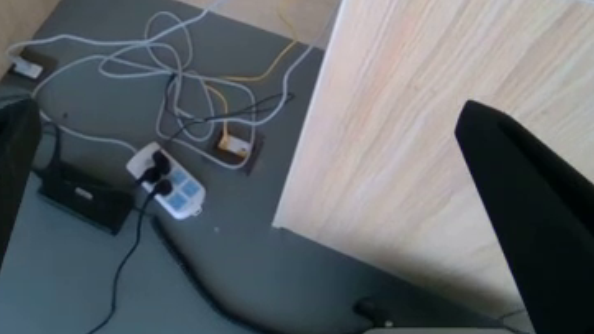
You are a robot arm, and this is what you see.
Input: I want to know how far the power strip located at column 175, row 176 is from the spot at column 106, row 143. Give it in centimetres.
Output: The distance is about 16.6 centimetres.
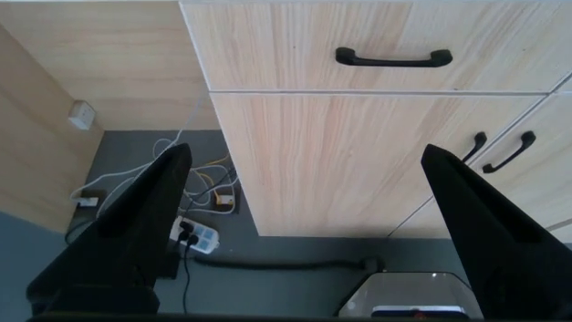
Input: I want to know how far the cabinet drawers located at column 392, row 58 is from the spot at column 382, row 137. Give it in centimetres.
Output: The distance is about 16.4 centimetres.
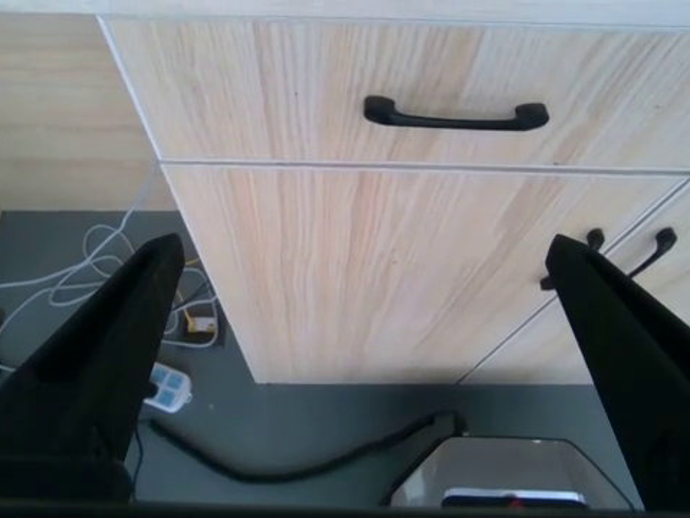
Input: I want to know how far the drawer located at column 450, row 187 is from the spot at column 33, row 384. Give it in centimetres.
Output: The distance is about 37.8 centimetres.
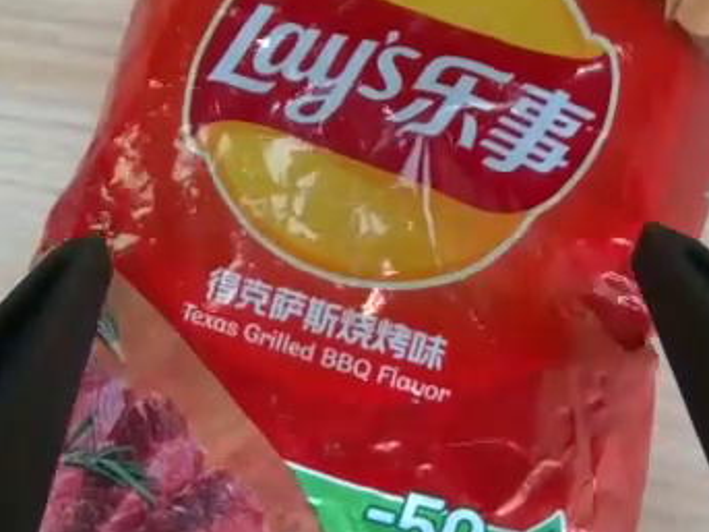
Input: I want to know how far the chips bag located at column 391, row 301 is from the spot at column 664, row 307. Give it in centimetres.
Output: The distance is about 4.6 centimetres.
